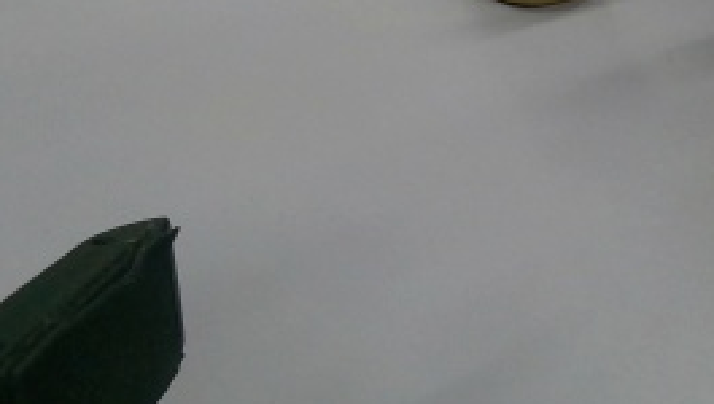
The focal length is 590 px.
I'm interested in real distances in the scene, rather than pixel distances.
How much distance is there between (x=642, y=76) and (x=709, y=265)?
0.124 metres

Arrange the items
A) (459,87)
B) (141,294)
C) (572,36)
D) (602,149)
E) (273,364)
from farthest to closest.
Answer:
(572,36) → (459,87) → (602,149) → (273,364) → (141,294)

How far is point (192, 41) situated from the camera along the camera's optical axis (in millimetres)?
282

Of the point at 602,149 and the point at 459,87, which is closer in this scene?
the point at 602,149

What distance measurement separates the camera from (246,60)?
0.890ft

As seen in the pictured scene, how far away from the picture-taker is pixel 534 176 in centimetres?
22.2

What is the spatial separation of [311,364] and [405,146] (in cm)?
10.2

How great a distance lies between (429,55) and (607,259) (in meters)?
0.139

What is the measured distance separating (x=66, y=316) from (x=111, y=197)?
0.473 ft

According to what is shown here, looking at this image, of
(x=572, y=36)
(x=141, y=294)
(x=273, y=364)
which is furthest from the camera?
(x=572, y=36)

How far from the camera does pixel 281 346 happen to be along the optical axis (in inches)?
6.43

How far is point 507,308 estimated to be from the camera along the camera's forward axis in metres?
0.176

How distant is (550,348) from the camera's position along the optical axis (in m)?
0.166

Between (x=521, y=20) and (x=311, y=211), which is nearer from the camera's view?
(x=311, y=211)

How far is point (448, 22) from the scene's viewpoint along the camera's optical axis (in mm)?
311

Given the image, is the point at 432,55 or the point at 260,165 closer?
the point at 260,165

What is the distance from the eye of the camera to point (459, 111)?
0.821 feet

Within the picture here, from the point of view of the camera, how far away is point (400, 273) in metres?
0.184

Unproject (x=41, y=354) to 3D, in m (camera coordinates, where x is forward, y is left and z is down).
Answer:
(0.063, 0.033, 0.016)

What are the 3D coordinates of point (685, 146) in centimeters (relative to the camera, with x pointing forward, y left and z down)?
(24.0, -14.0, -2.4)

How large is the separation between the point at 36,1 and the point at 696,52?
34.3 cm

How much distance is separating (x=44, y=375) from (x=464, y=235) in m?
0.151

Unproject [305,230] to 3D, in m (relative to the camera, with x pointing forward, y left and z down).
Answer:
(0.196, 0.017, 0.009)
